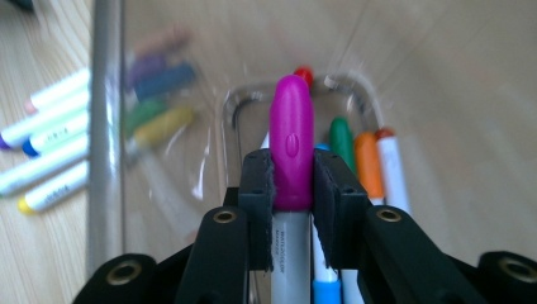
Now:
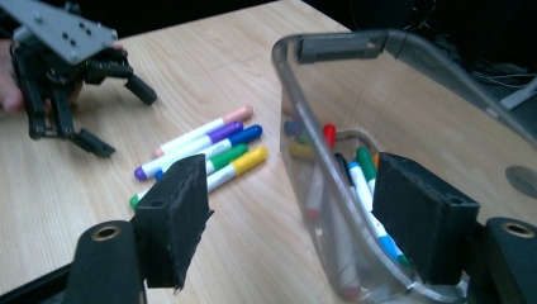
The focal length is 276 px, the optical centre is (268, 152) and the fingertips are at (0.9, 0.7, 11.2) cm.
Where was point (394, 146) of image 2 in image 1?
[407, 111]
